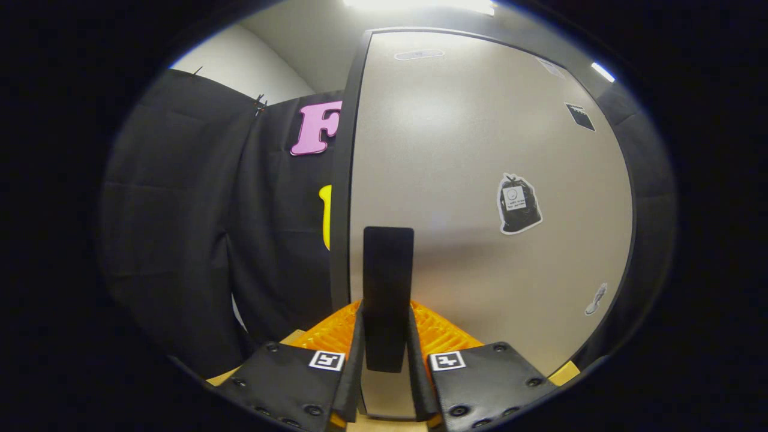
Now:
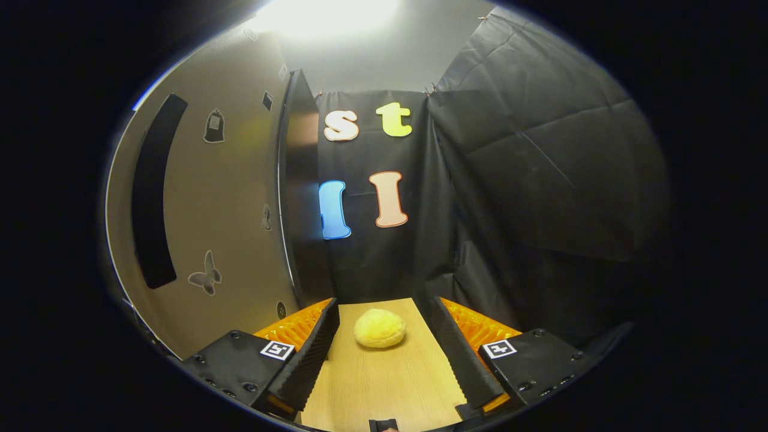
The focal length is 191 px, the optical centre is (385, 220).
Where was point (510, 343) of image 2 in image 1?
on the gripper
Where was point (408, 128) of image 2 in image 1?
hidden
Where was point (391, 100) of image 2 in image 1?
hidden
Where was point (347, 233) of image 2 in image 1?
hidden
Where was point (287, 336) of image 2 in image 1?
on the gripper
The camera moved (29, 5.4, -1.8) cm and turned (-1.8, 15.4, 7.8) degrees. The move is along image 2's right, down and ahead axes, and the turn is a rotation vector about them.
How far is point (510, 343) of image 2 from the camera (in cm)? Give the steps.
In image 1: it moves with the camera, so can't triangulate
Depth ≈ 5.8 cm
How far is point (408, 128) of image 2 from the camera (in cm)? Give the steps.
In image 1: hidden, so can't triangulate
Depth ≈ 94.0 cm
